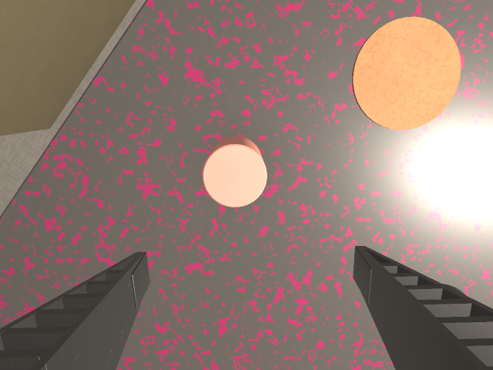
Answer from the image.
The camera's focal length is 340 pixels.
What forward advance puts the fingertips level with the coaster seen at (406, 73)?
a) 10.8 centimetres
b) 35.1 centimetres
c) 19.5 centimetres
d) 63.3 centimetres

c

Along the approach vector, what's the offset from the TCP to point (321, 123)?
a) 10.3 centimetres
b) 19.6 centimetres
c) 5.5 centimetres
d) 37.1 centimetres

b

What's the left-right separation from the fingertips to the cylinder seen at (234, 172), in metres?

Left: 0.011 metres

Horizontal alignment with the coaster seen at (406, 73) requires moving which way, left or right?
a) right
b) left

a

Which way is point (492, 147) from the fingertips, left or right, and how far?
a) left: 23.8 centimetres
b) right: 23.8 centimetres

b

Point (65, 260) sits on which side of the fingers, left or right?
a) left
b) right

a

